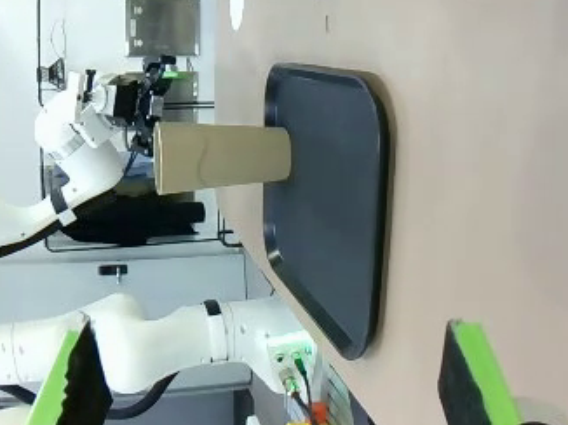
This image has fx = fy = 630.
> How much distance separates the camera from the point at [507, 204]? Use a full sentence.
From where the picture was taken, the point at [507, 204] is about 36.0 cm away.
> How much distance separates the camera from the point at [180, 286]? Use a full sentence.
From where the picture was taken, the point at [180, 286] is about 460.7 cm away.
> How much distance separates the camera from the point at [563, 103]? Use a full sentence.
From where the picture was taken, the point at [563, 103] is about 30.6 cm away.
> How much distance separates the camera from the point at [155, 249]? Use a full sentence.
From where the picture was taken, the point at [155, 249] is about 450.0 cm away.
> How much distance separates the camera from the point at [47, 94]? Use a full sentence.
From where the picture was taken, the point at [47, 94] is about 401.0 cm away.
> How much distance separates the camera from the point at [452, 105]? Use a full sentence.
From where the picture was taken, the point at [452, 105] is about 41.1 cm away.
